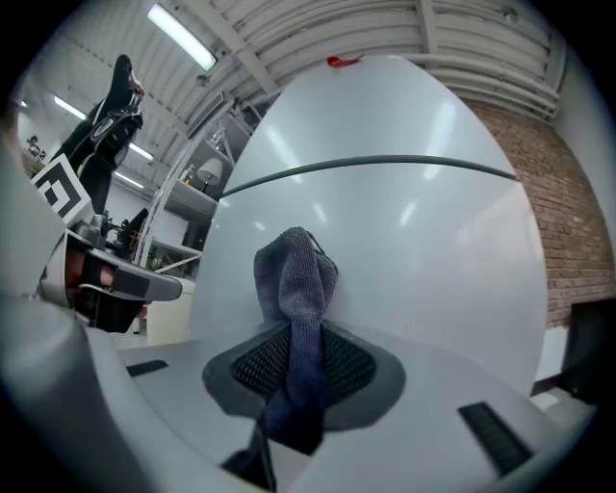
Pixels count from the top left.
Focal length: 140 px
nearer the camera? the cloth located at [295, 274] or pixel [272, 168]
the cloth located at [295, 274]
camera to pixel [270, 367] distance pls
7.3 cm
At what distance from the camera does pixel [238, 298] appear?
17.7 cm
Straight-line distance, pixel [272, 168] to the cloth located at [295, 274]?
20.2 cm
